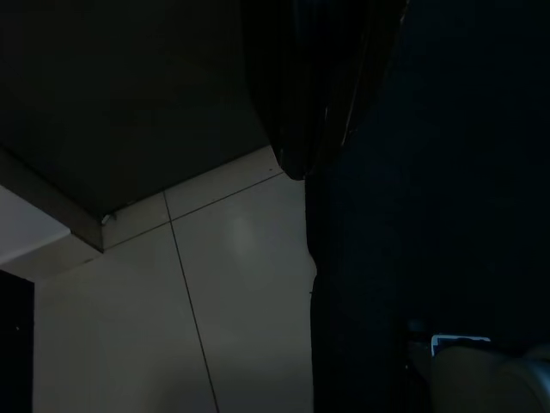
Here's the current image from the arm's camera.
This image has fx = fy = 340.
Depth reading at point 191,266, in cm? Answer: 71.6 cm
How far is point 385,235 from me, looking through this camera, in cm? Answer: 65.0 cm
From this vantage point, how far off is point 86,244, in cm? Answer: 72.5 cm
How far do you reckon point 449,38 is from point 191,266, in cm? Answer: 87.8 cm
